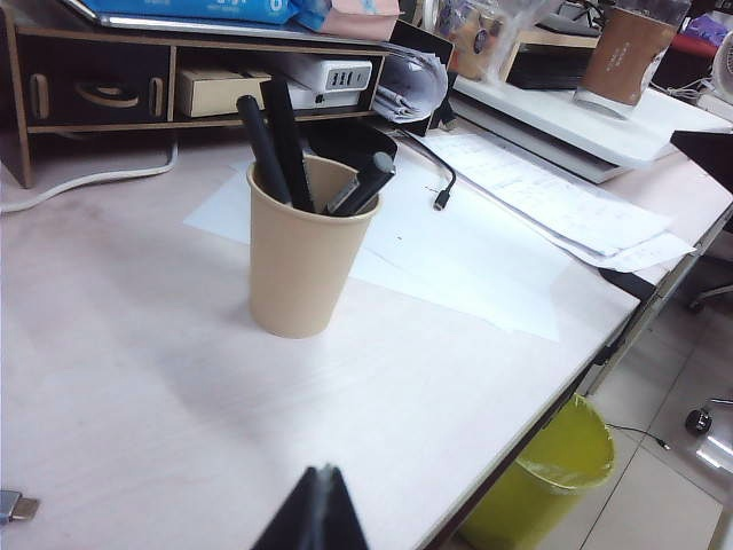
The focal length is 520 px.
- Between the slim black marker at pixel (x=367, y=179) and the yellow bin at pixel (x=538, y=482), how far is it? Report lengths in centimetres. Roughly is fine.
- 83 centimeters
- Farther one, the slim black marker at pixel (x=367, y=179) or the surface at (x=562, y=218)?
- The surface at (x=562, y=218)
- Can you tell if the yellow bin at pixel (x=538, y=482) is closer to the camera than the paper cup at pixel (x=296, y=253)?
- No
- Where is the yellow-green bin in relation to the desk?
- On the floor beside the desk
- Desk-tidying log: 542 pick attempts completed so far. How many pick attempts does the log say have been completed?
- The log says 542 pick attempts have been completed.
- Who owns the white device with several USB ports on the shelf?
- Can't tell from the photo
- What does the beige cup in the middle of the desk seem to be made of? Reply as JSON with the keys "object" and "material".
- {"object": "beige cup", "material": "paper"}
